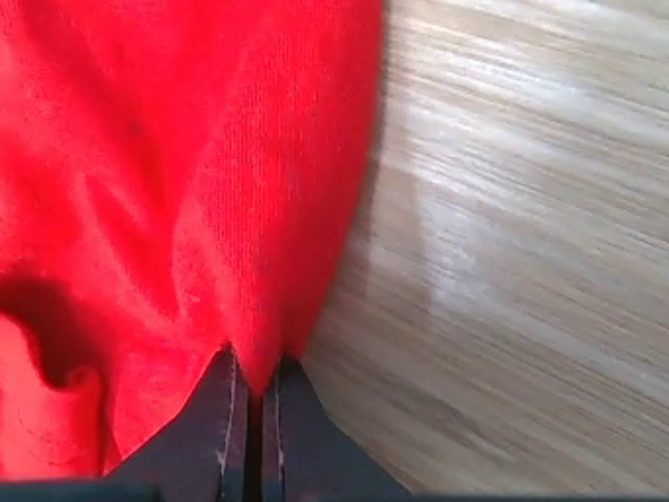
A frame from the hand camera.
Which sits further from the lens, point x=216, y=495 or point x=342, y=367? point x=342, y=367
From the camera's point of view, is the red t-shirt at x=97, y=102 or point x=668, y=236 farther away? red t-shirt at x=97, y=102
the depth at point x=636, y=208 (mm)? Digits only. 110
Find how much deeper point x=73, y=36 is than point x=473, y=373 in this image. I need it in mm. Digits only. 21
